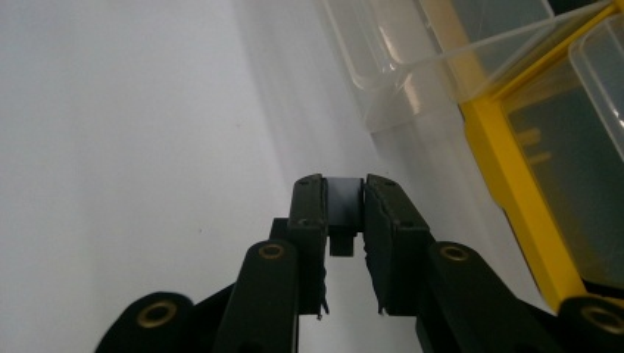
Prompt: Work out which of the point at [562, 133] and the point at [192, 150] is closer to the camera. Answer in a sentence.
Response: Of the two, the point at [562, 133] and the point at [192, 150], the one nearest the camera is the point at [562, 133].

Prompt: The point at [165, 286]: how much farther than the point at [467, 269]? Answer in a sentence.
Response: The distance from the camera to the point at [165, 286] exceeds that to the point at [467, 269] by 0.133 metres.

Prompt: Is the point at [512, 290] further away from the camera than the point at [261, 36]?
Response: no

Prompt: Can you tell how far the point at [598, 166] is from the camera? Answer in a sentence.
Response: The depth of the point at [598, 166] is 0.146 metres.

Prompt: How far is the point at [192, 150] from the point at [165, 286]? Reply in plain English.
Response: Straight-line distance, the point at [192, 150] to the point at [165, 286]: 0.087 metres.

